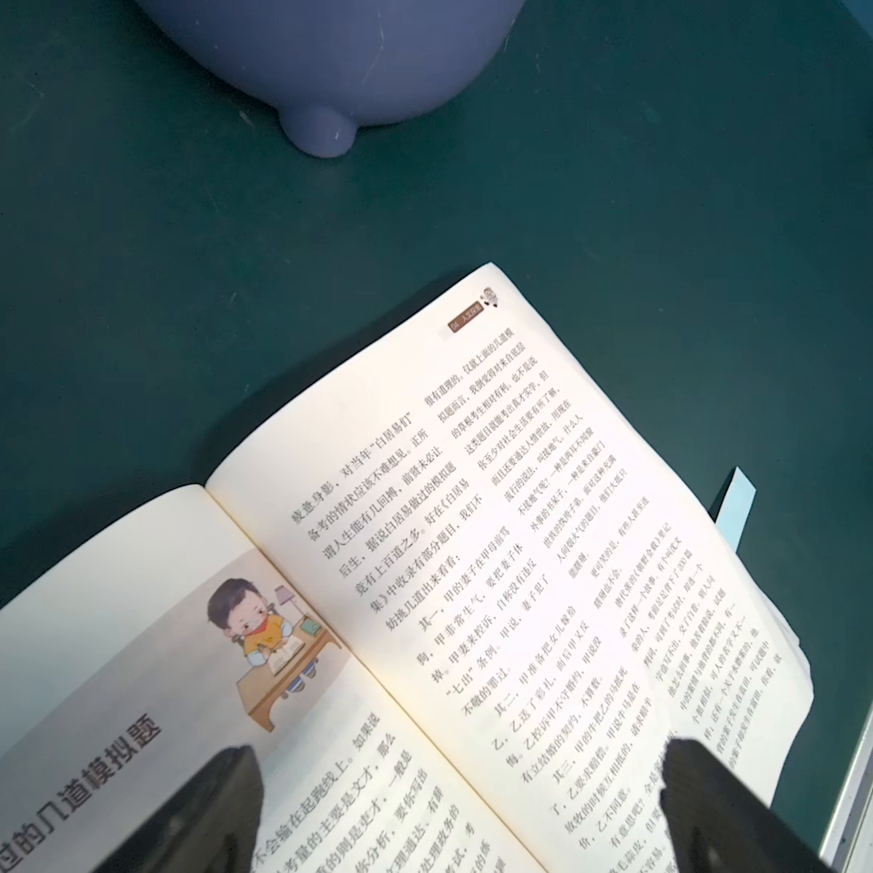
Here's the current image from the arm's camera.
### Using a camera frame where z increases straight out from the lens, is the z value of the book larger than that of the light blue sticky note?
No

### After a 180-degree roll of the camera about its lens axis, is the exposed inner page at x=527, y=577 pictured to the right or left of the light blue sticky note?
Right

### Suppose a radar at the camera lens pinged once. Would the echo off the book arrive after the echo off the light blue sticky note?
No

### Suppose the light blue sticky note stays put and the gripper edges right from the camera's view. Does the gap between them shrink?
Yes

